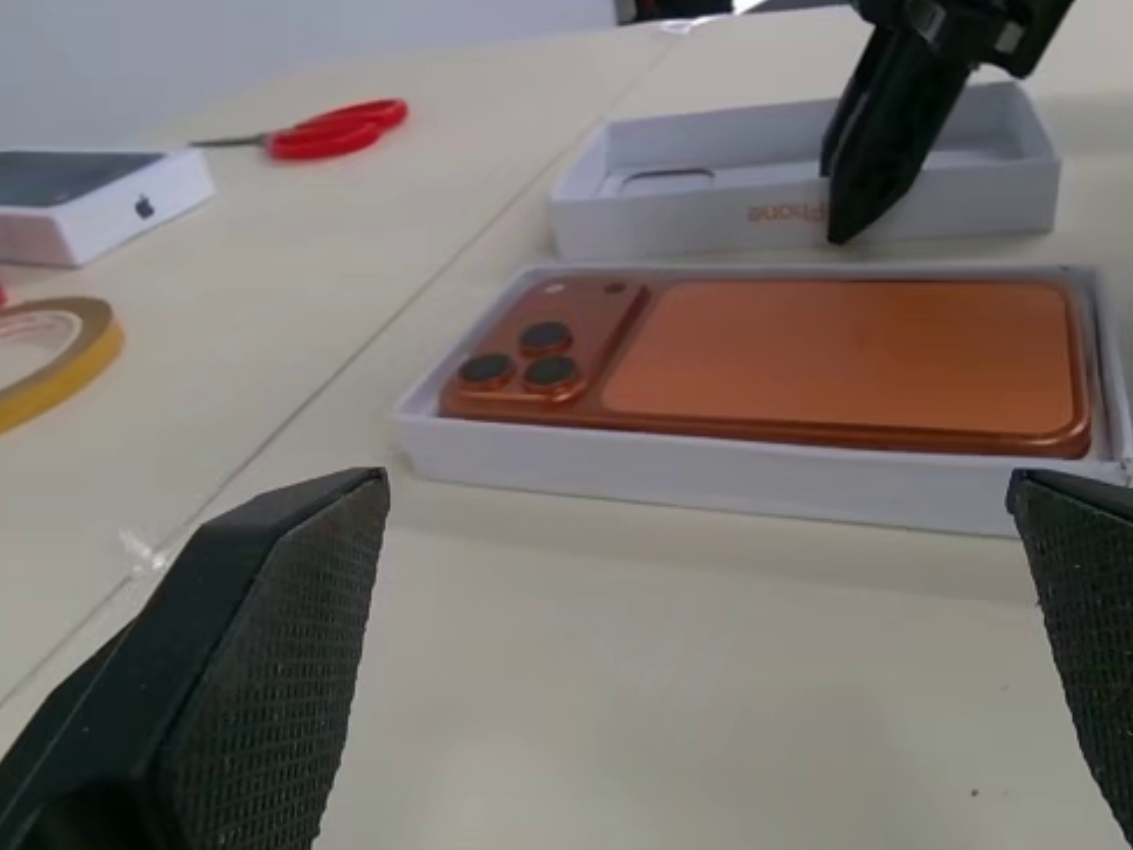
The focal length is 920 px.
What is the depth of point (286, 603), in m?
0.07
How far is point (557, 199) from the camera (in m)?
0.35
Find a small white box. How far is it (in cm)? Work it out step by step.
Location: (797, 482)
Edge pixels: (412, 390), (1127, 402)
Size in pixels = √((1127 − 412)² + (402 − 390)²) = 715 px
Physical size ≈ 17.8 cm
Depth = focal length × physical size ÷ size in pixels = 920 × 17.8 ÷ 715 = 22.9 cm
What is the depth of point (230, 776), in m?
0.06
